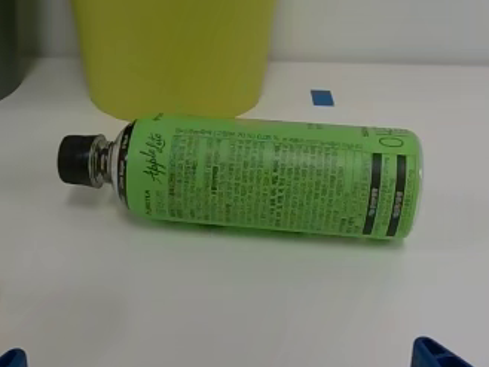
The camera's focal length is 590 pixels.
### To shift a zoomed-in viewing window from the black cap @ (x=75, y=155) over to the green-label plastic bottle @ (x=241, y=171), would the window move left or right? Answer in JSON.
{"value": "right"}

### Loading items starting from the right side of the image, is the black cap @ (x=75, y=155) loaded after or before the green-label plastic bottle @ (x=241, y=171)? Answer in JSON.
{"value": "after"}

